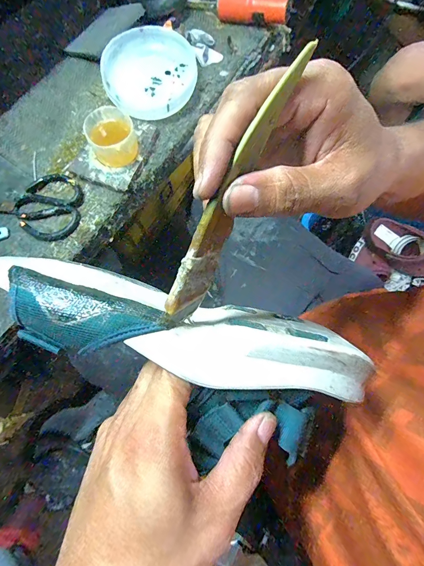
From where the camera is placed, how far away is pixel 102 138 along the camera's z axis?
1.415 ft

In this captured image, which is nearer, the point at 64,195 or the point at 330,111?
the point at 330,111

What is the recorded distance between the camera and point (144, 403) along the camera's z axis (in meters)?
0.165

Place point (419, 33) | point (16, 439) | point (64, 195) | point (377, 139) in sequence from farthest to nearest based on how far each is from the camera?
point (419, 33) > point (16, 439) > point (64, 195) > point (377, 139)

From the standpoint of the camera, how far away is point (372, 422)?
24.7 cm

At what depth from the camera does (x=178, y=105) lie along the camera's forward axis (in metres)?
0.475

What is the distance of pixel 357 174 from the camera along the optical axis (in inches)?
5.84

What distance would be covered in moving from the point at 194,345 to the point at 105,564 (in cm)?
10.3

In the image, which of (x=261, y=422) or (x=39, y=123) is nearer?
(x=261, y=422)

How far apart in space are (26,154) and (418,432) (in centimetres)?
59.3

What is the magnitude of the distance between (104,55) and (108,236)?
281 mm

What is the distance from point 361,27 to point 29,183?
75.8cm

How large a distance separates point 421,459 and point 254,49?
60.6 cm

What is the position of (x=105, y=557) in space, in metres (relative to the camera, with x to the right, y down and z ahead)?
(-0.048, 0.123, 0.141)

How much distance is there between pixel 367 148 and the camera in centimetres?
15.3

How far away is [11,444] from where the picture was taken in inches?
22.40

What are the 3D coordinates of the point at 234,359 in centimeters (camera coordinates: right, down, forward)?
(1.2, 4.4, 17.7)

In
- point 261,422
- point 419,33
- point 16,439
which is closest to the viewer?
point 261,422

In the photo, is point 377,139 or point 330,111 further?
point 377,139

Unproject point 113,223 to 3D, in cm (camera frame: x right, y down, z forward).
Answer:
(-15.3, -9.3, 46.1)

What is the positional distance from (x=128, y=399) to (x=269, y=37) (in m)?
0.633

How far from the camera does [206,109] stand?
495 millimetres

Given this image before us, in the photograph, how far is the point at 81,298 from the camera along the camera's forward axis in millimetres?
171
